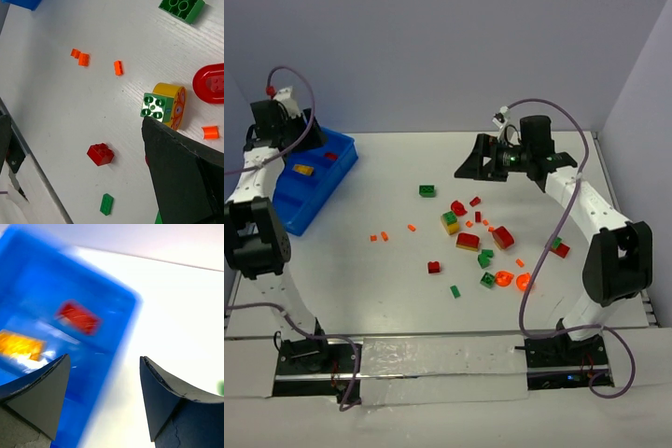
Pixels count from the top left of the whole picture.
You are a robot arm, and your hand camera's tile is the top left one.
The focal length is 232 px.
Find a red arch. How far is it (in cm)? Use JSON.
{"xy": [214, 83], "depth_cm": 27.2}
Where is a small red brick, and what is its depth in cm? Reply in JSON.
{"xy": [101, 154], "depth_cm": 37.9}
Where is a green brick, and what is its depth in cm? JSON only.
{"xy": [180, 4], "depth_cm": 30.3}
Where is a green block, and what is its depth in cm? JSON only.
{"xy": [164, 106], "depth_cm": 27.3}
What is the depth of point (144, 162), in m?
0.353
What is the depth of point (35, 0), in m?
0.570
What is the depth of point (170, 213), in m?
0.099
